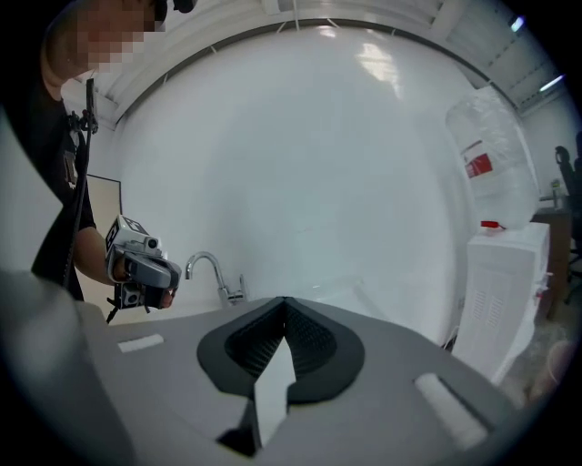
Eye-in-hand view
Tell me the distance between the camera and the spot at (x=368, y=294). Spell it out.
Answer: Forty-seven centimetres.
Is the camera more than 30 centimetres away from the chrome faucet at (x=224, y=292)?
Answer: Yes.
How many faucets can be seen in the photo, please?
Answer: There is one faucet in the photo.
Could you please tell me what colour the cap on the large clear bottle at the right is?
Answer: The cap on the large clear bottle is red.
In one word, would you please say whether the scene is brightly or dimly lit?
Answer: Brightly
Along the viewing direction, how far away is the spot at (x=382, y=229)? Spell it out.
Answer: Forty-seven centimetres.
